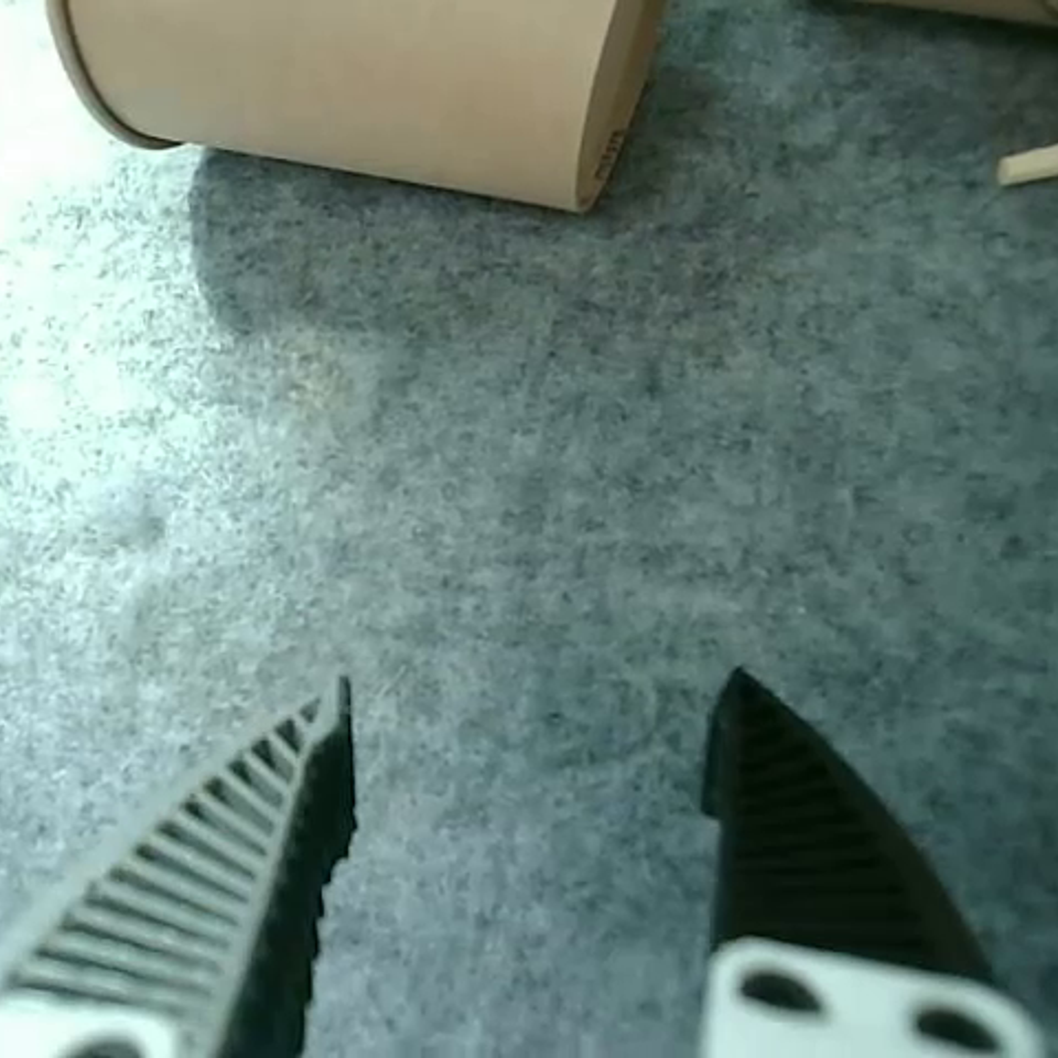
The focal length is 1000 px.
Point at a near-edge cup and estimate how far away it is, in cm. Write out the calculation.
Pixel: (351, 89)
Opposite edges: (87, 105), (635, 105)
Apparent size = 635 - 87 = 548 px
Real size ≈ 8.9 cm
Distance from the camera = focal length * real size / apparent size = 1000 * 8.9 / 548 = 16.2 cm
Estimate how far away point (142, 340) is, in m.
0.187
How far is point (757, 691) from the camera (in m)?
0.117
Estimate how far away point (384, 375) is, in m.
0.169
